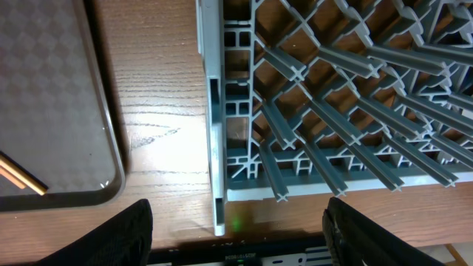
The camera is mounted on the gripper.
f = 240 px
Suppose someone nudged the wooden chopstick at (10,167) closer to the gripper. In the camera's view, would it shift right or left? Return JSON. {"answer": "right"}
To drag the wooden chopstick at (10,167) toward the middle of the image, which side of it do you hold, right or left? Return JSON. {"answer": "right"}
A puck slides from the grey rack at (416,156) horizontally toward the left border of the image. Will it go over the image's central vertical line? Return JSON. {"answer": "yes"}
